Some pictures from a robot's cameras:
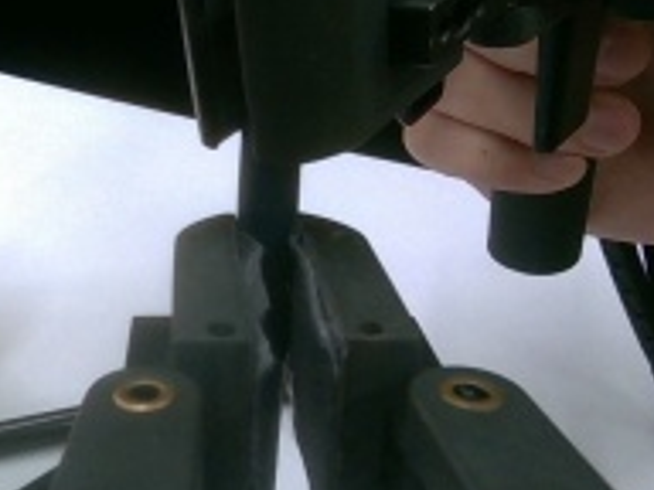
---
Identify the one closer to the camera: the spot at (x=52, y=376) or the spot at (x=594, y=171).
the spot at (x=594, y=171)

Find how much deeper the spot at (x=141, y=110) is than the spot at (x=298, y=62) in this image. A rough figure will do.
about 457 millimetres

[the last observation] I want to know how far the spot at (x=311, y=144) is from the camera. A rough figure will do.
about 91 millimetres

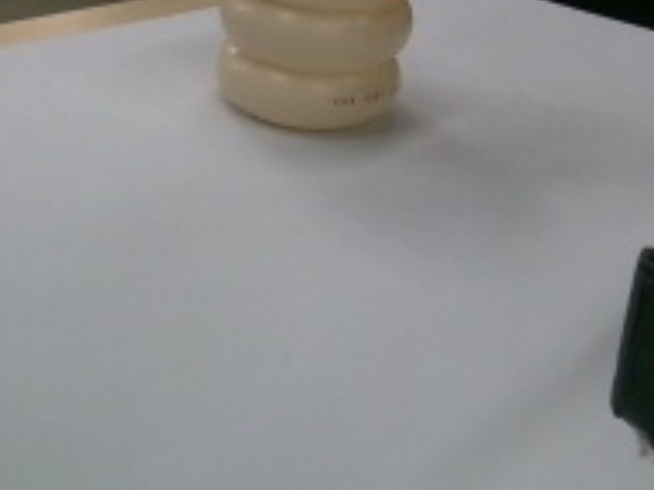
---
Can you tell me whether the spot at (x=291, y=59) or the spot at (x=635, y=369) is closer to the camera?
the spot at (x=635, y=369)

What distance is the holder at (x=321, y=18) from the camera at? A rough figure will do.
about 362 millimetres

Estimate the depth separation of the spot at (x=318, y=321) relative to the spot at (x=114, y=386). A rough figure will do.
about 43 millimetres

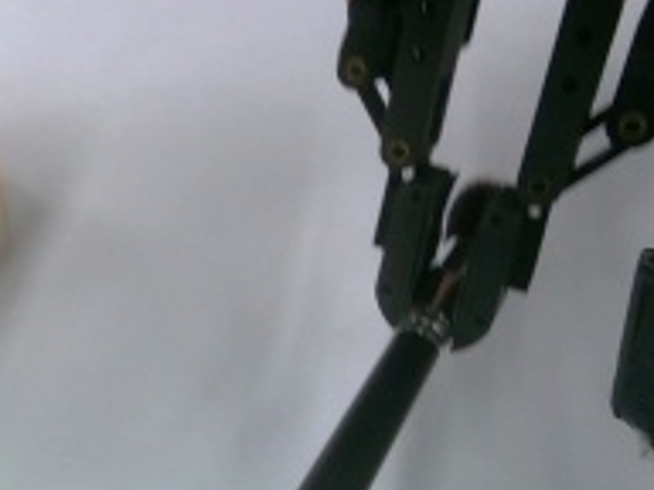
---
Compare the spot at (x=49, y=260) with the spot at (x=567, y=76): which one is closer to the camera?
the spot at (x=567, y=76)

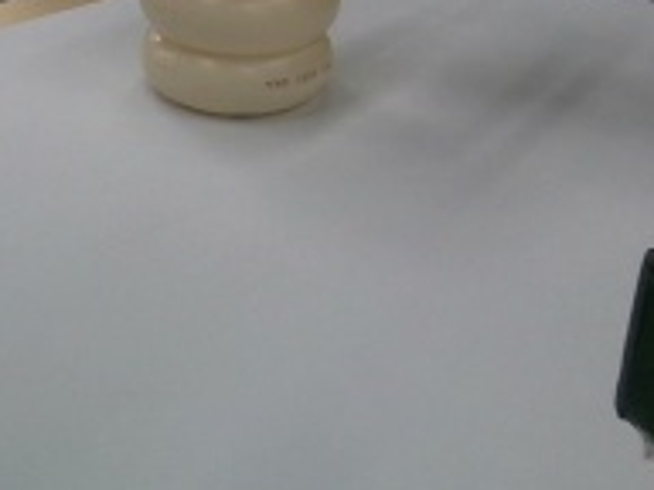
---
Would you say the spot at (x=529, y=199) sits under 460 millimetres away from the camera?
yes

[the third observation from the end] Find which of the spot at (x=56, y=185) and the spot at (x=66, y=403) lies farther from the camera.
the spot at (x=56, y=185)

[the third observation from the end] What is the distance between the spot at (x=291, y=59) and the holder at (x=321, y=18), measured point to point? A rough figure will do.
about 25 millimetres

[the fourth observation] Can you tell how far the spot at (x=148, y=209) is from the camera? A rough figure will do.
about 298 millimetres

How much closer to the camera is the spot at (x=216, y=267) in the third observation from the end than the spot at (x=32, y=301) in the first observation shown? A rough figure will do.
46 millimetres

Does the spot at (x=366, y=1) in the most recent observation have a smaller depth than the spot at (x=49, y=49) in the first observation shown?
yes

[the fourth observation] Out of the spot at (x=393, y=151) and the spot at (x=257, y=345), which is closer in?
the spot at (x=257, y=345)

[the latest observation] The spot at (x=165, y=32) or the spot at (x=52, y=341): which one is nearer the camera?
the spot at (x=52, y=341)

